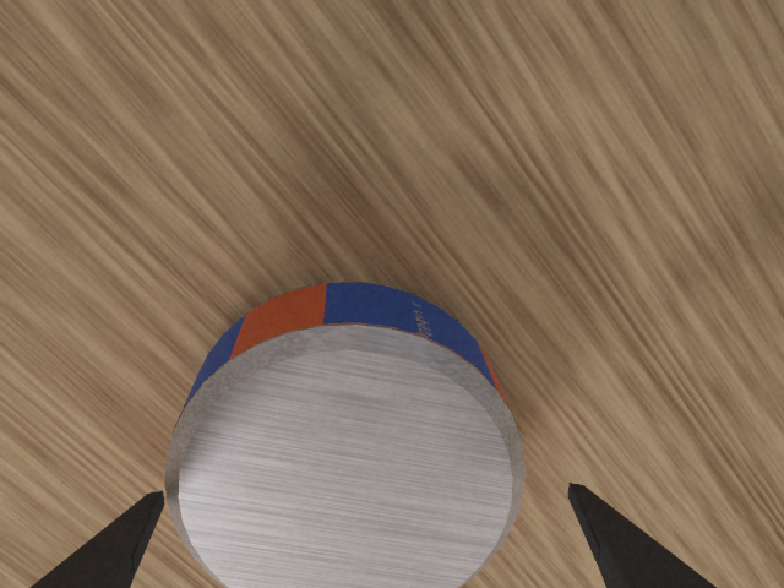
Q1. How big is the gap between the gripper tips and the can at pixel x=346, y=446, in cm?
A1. 1.6 cm

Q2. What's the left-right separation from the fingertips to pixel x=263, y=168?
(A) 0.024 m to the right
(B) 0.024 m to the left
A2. B

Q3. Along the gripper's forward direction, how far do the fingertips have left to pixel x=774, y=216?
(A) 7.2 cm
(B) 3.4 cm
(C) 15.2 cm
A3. B

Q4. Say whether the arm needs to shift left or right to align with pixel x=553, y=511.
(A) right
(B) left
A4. A

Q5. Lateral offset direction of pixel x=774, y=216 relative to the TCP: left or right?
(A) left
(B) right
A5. B

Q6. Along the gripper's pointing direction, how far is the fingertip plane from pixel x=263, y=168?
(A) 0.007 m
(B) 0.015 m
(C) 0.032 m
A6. C

